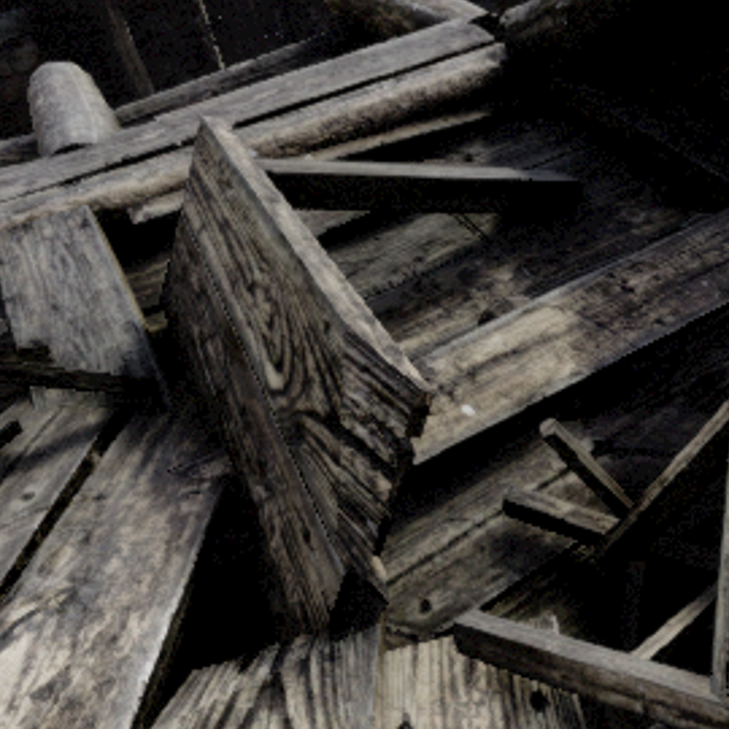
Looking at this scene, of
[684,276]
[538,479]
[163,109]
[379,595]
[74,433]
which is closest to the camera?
[379,595]

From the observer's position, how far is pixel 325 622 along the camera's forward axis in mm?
1783

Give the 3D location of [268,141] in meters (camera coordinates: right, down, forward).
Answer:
(-0.40, -1.01, 3.88)

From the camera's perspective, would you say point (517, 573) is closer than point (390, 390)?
No

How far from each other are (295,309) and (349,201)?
1.16 metres

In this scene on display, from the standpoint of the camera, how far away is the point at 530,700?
4.91ft

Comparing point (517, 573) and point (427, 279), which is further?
point (427, 279)

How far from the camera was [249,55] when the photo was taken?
16.8 meters

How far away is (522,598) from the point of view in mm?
2023

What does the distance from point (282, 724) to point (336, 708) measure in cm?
9

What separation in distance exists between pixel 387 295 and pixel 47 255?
52.4 inches

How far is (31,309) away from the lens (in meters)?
3.33

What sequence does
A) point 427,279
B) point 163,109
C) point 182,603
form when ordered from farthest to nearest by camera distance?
point 163,109
point 427,279
point 182,603

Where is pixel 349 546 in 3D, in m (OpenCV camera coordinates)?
(-0.01, 0.33, 1.69)

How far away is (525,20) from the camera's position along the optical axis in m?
3.87

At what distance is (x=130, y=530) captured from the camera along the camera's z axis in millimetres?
2179

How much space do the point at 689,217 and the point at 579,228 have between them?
44 centimetres

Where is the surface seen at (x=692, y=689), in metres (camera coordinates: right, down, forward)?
(0.48, 0.47, 1.26)

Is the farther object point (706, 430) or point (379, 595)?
point (379, 595)

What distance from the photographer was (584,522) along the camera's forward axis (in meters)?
1.99

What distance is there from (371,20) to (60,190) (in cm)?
282

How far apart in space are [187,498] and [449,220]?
5.70ft

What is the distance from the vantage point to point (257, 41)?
16.7m
